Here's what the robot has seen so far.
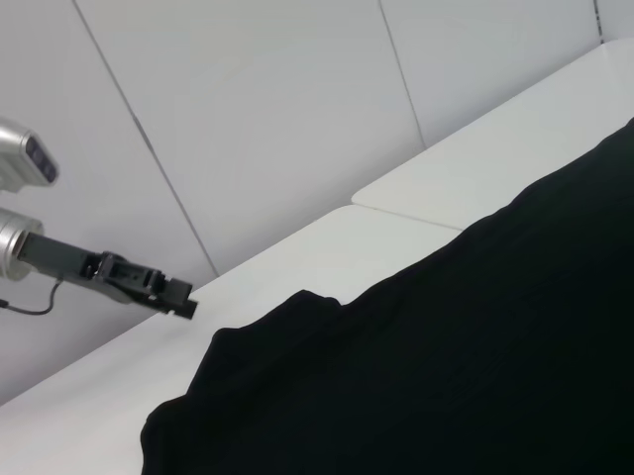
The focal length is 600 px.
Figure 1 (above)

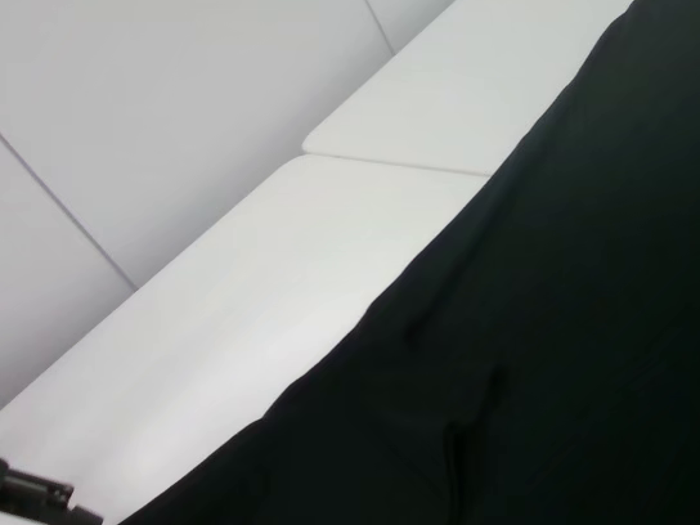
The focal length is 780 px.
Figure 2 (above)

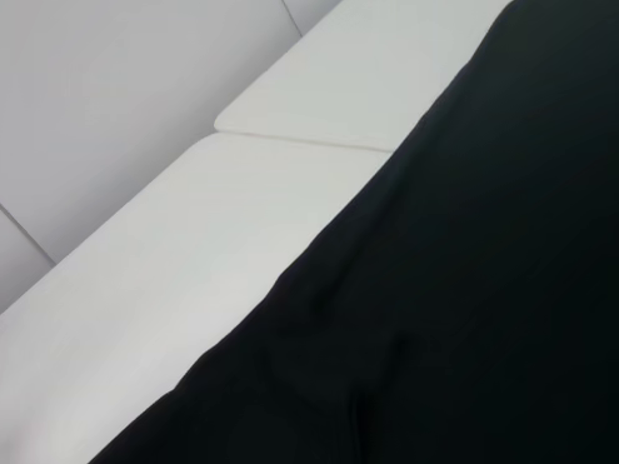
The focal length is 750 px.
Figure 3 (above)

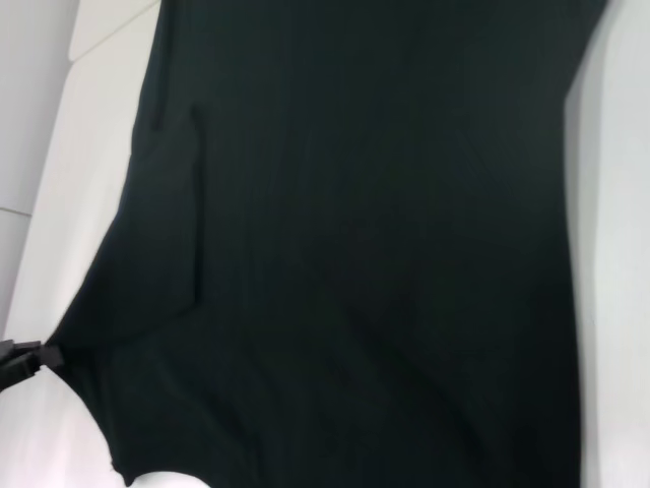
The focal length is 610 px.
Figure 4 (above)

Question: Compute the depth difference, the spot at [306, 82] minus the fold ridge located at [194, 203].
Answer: -7.0 centimeters

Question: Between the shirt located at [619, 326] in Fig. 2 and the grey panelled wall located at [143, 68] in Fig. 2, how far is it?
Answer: 52.8 centimeters

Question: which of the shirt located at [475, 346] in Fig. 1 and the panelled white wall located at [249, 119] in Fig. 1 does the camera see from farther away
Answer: the panelled white wall

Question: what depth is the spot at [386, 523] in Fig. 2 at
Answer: 36.9 centimeters

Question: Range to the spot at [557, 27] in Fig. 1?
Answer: 98.6 centimeters

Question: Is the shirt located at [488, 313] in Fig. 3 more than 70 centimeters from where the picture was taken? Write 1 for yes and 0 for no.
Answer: 0

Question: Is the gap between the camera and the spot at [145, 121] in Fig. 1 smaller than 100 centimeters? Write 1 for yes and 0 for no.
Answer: 1

